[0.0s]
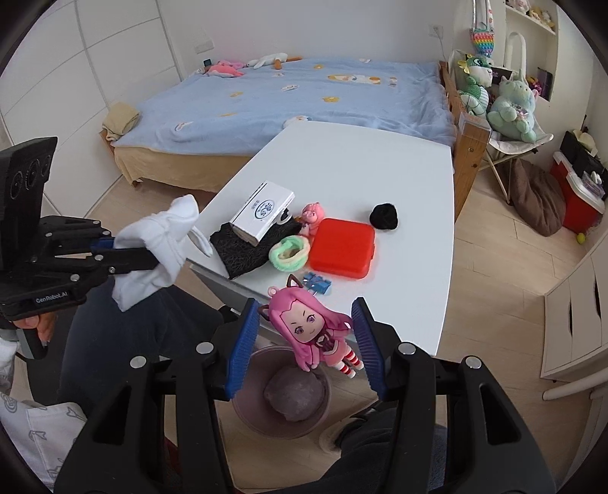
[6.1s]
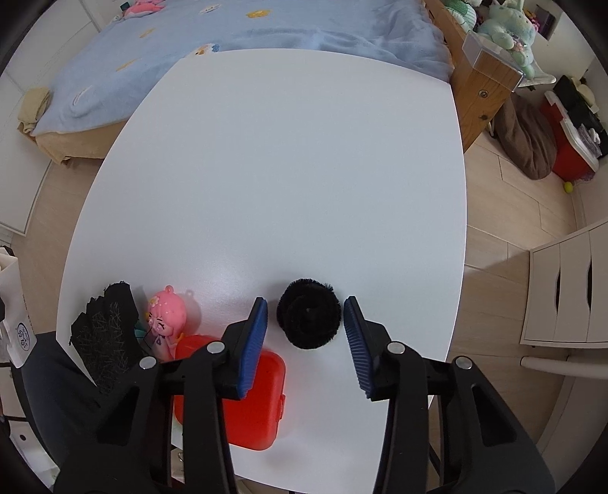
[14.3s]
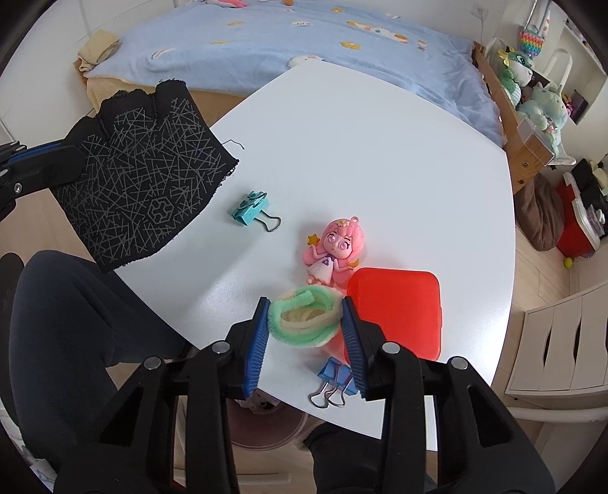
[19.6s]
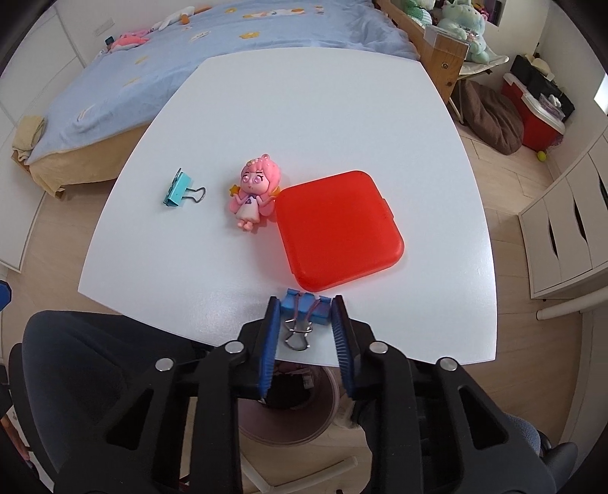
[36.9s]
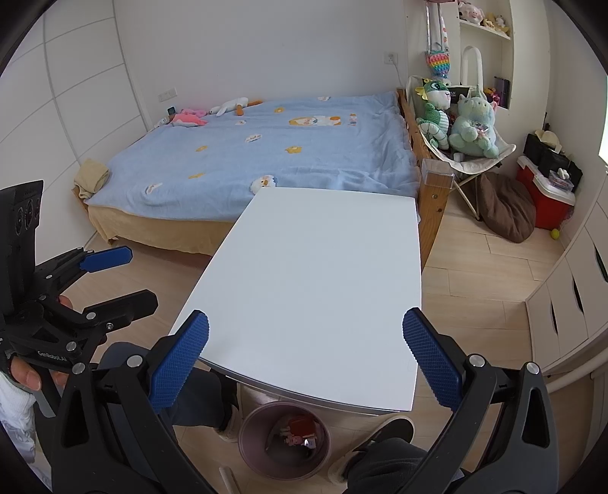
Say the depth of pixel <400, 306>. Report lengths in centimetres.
28.6 centimeters
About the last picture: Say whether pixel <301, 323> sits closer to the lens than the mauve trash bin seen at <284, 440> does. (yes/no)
yes
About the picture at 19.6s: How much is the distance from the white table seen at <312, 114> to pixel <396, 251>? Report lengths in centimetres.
14.6 centimeters
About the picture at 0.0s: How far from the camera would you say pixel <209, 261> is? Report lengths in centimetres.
27.3 centimeters
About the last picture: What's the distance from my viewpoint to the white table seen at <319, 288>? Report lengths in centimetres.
32.6 centimeters
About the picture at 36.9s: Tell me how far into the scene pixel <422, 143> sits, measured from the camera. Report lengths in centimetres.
56.7 centimeters
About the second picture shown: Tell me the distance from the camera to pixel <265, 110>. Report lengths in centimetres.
16.5 centimeters
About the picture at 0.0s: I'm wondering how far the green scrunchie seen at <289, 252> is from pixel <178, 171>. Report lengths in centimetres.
92.7 centimeters
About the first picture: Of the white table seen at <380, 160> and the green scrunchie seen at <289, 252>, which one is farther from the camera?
the white table
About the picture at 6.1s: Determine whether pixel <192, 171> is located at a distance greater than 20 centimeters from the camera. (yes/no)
no
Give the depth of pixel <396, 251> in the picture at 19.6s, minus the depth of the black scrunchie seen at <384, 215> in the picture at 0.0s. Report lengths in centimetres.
-14.0 centimeters
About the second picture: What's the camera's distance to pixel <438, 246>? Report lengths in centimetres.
13.2 centimeters
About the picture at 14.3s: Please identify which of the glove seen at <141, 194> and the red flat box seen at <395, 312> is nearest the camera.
the glove
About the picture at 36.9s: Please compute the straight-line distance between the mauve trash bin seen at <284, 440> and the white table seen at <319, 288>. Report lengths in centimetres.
51.3 centimeters
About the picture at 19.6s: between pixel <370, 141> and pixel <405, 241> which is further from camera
pixel <370, 141>
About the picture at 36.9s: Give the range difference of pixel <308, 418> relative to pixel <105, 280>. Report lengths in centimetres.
-54.6 centimeters
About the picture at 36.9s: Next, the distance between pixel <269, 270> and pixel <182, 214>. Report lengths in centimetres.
52.3 centimeters
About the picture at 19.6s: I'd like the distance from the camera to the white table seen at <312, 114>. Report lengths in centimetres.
18.7 centimeters
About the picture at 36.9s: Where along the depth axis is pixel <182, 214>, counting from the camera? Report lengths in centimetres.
71.2 centimeters
